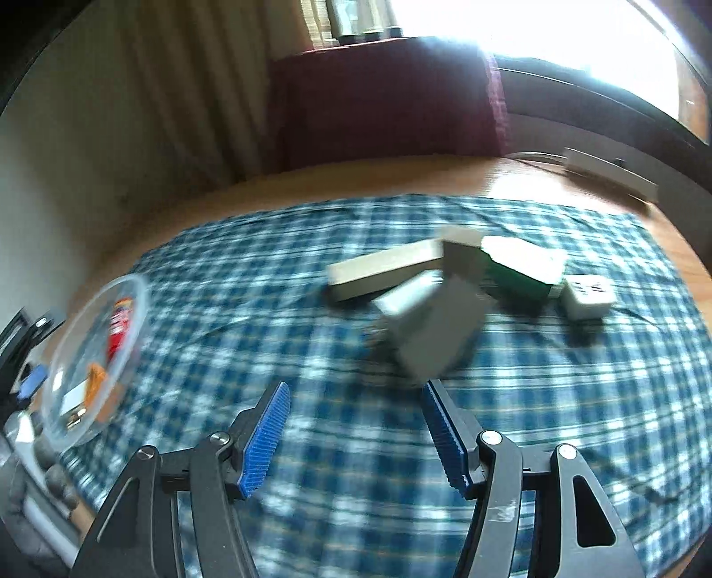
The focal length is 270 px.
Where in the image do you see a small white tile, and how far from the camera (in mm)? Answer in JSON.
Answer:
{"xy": [588, 295], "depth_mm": 137}

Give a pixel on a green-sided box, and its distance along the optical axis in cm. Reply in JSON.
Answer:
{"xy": [526, 266], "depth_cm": 16.1}

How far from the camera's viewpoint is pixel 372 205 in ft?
0.931

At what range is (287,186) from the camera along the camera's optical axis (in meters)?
0.386

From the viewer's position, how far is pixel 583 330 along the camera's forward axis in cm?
14.1

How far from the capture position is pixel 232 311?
21.3cm

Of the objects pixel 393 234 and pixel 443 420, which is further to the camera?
pixel 393 234

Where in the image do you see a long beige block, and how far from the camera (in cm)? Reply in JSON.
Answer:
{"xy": [383, 273], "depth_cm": 18.6}

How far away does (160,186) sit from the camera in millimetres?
570

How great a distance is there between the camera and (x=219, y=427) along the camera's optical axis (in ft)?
0.480

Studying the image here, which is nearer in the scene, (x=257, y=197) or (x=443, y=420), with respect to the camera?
(x=443, y=420)

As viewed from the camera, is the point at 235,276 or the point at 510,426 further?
the point at 235,276

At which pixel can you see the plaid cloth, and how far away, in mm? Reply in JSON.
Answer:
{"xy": [275, 275], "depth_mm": 233}

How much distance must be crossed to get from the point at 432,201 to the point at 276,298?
0.193m

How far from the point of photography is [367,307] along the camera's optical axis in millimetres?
189

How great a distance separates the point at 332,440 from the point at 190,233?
14.74 inches

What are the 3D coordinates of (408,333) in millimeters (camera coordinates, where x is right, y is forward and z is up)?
(30, 157, -13)

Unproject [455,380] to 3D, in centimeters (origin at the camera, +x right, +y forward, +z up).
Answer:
(5.5, 14.3, -3.9)

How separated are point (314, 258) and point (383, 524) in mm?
209

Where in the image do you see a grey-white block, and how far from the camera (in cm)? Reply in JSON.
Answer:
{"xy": [438, 337], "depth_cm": 14.3}

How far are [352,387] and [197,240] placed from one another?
0.317 metres

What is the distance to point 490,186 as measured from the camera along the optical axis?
0.951 ft
